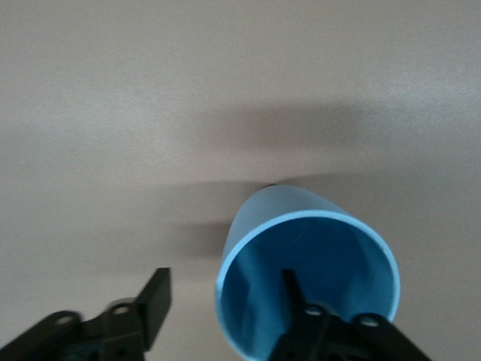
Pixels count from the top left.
1. How far left/right, up/down and in/out from the fingertips is the blue cup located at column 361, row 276 in centimeters? Number only. Positive means right and up and forward.
[+7.2, +1.6, -1.3]
